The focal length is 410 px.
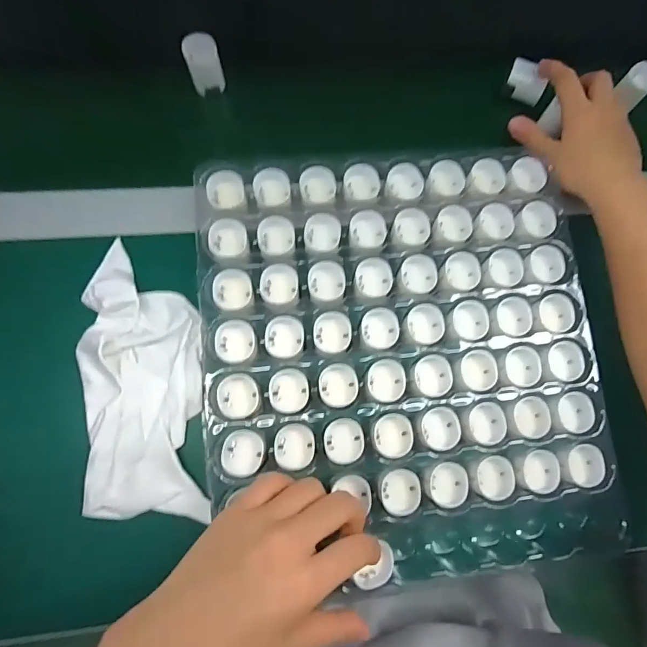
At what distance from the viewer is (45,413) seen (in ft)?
1.205

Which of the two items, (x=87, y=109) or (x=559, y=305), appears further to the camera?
(x=87, y=109)

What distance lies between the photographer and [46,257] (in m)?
0.381

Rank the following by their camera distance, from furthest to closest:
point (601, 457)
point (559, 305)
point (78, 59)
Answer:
point (78, 59)
point (559, 305)
point (601, 457)

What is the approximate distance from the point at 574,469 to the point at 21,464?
43.9 centimetres

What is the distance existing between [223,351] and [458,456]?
0.621ft

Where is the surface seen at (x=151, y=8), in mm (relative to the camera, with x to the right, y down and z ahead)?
(-213, -394, 572)

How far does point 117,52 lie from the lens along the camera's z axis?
56.1 cm

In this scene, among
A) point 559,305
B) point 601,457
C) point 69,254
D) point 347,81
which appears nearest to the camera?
point 601,457

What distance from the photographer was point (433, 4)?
582mm

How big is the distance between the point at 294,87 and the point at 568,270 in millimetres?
514

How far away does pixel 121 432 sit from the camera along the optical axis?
12.66 inches

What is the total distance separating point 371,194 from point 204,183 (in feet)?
0.433

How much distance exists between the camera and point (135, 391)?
1.077ft

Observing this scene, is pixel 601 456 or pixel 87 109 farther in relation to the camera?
pixel 87 109

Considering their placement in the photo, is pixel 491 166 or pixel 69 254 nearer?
pixel 491 166

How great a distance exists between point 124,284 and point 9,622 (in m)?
0.263

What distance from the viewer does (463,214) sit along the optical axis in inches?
13.29

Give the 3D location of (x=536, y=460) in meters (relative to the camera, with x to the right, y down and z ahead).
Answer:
(0.165, 0.106, 0.301)

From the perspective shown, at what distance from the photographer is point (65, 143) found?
52.9 centimetres

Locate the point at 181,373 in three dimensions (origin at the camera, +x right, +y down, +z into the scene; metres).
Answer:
(-0.110, 0.040, 0.333)

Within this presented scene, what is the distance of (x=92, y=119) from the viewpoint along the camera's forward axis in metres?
0.549

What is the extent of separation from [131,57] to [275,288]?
44.0 centimetres
